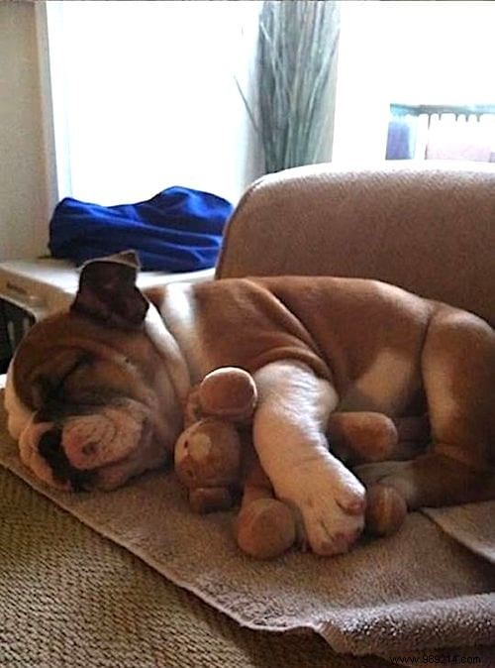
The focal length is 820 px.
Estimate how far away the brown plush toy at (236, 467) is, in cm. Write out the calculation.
Edge pixels: (174, 445), (405, 509)
Physical size ~ 26.4 cm
Size in pixels = sqrt((405 - 174)**2 + (509 - 445)**2) = 240 px
Distance from the camera = focal length * physical size / size in pixels = 820 * 26.4 / 240 = 90.2 cm
